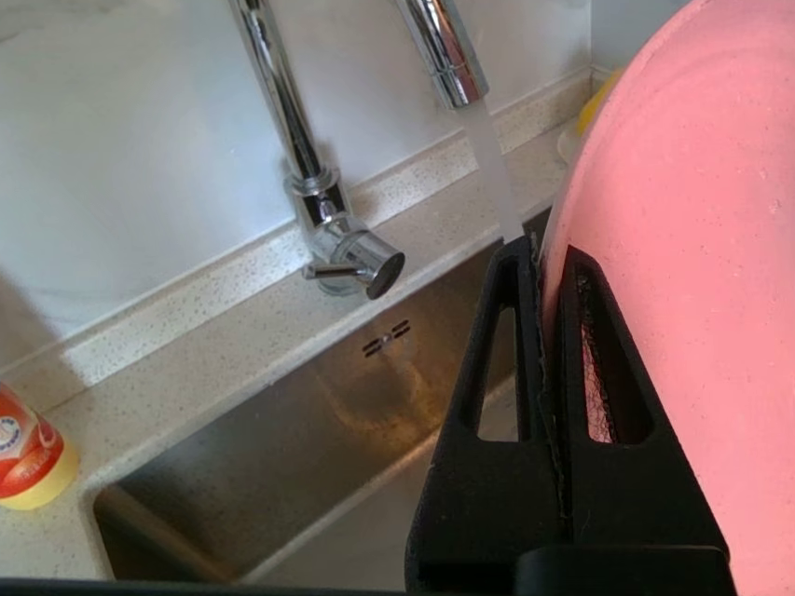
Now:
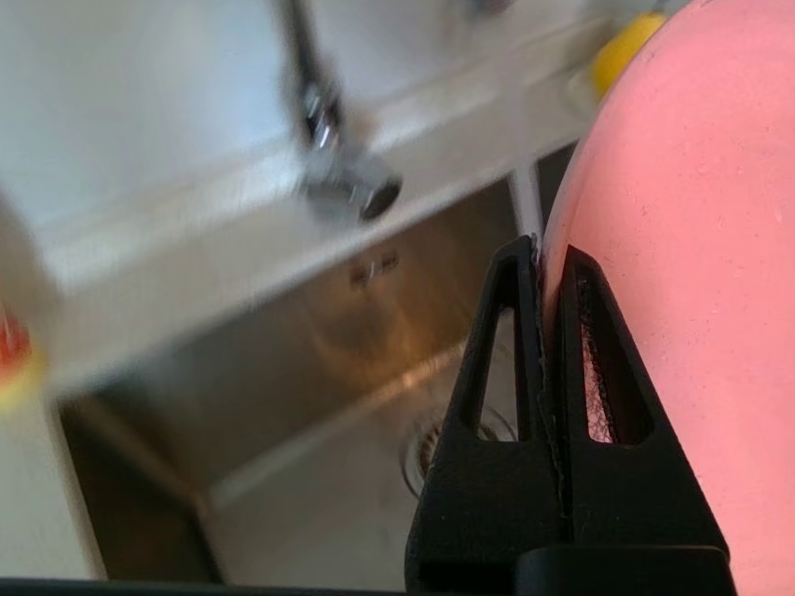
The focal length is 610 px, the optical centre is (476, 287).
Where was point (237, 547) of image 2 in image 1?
out of view
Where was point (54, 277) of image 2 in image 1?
[82, 376]
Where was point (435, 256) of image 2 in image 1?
[445, 318]
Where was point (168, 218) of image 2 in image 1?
[185, 308]
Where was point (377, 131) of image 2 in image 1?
[378, 205]
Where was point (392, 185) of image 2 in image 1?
[398, 255]
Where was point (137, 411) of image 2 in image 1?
[168, 499]
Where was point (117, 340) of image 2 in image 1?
[145, 432]
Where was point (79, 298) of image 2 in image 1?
[106, 394]
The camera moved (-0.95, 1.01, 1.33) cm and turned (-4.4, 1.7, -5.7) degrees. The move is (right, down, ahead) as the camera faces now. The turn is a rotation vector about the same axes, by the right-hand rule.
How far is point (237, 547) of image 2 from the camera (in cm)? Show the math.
Match in image 1: out of view, so can't triangulate
Estimated depth ≈ 53.5 cm
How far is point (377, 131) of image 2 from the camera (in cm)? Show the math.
Match in image 1: (378, 205)
Lens distortion: small
With the camera's turn undone = (378, 205) rotated by (4.4, -1.7, 5.7) degrees = (369, 146)
Disparity in y = 146 − 131 = 15 px
Pixels from centre = 146 − 287 = -141 px
Depth = (focal length × move down − pixels from centre × move ahead) ÷ disparity = (610 × 1.01 − (-141) × 1.33) ÷ 15 = (616.1 − (-187.53)) ÷ 15 = 803.63 ÷ 15 = 53.6 cm
